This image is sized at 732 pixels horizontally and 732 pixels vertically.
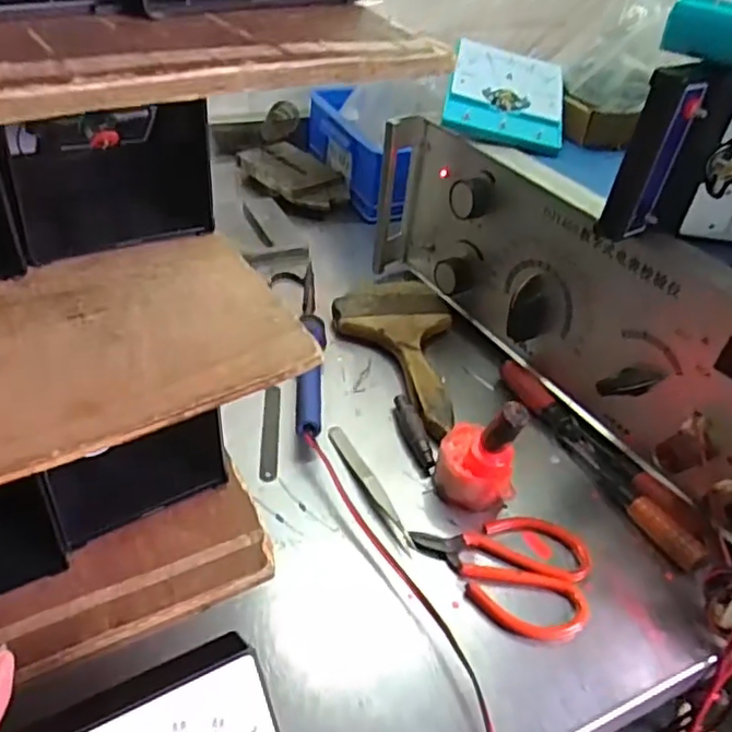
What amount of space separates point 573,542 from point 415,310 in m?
0.24

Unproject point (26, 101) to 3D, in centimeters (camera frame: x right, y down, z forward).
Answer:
(-7.3, -5.7, 14.0)

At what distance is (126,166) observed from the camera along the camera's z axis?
0.40 meters

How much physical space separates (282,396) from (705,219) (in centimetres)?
31.1

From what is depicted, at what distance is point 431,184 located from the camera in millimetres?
583

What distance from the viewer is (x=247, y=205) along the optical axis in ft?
2.29

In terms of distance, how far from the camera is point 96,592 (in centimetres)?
34.8

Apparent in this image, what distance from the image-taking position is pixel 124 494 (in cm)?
44.5

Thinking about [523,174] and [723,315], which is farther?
[523,174]

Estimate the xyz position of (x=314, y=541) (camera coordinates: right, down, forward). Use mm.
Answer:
(-32, 107, 396)

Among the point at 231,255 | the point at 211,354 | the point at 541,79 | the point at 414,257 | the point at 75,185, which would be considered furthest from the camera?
the point at 414,257

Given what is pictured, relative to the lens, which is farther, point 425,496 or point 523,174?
point 523,174

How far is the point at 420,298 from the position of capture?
583 mm

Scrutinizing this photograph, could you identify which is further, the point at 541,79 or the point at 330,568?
the point at 541,79

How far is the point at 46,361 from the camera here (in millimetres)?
277

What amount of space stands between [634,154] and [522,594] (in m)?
0.26

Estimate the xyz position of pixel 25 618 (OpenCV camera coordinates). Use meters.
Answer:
(-0.175, 0.130, 0.333)

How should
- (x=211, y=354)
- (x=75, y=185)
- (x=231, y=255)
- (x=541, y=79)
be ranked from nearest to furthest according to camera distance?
1. (x=211, y=354)
2. (x=231, y=255)
3. (x=75, y=185)
4. (x=541, y=79)

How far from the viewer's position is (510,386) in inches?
20.28

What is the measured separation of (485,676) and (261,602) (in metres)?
0.13

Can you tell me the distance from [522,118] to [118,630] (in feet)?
1.52

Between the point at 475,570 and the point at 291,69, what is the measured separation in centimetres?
30.4

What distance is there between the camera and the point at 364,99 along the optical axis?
72.2 centimetres
